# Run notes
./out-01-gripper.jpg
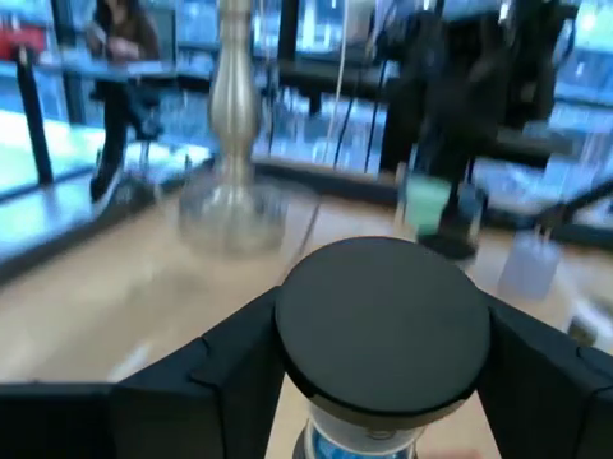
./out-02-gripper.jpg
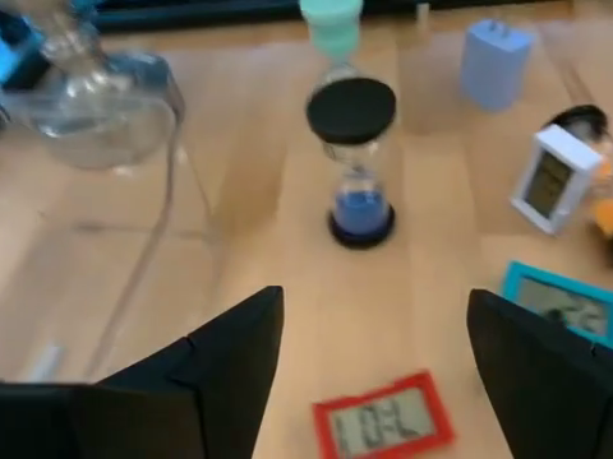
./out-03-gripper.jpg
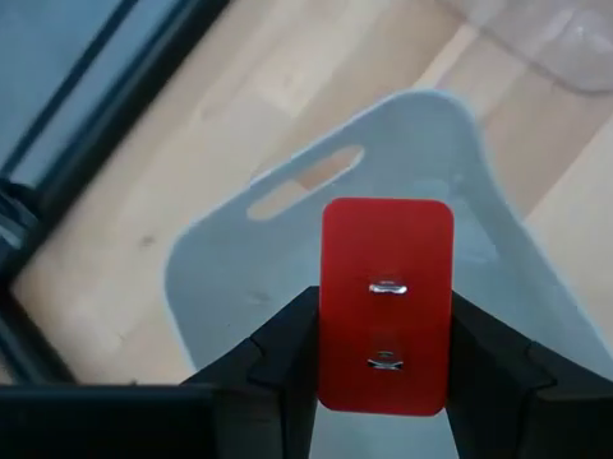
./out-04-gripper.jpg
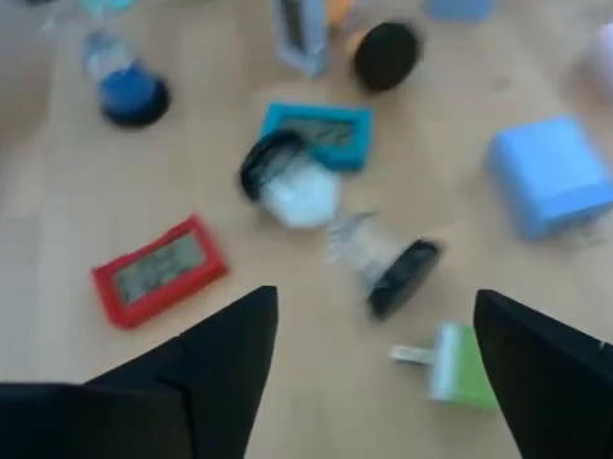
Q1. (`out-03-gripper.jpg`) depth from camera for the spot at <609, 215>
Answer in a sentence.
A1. I'd say 0.19m.

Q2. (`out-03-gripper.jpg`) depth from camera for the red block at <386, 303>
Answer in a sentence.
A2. That's 0.09m.

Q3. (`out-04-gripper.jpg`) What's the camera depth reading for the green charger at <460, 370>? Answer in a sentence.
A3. The green charger at <460, 370> sits about 0.16m away.

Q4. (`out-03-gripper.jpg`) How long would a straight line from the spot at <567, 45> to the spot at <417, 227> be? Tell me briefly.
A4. Somewhere around 0.20m.

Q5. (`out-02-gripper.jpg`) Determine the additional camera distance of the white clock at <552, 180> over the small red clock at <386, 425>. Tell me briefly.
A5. Close to 0.04m.

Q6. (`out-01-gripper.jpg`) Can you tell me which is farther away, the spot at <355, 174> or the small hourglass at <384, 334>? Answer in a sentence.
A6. The spot at <355, 174> is deeper.

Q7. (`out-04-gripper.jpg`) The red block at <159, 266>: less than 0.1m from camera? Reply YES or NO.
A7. NO

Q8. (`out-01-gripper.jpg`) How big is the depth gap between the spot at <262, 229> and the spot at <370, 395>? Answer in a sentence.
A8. The spot at <262, 229> sits 0.38m further back.

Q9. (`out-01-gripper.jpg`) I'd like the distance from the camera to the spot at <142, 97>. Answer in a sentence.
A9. Its depth is about 2.67m.

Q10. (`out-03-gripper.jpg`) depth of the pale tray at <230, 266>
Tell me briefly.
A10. Approximately 0.25m.

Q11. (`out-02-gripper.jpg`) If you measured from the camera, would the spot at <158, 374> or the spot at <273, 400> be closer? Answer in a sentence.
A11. It's the spot at <158, 374>.

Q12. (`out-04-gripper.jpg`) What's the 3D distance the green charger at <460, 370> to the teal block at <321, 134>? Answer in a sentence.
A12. I get 0.15m.

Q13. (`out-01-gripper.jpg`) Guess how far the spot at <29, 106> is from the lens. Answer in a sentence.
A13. The camera is 2.52m from the spot at <29, 106>.

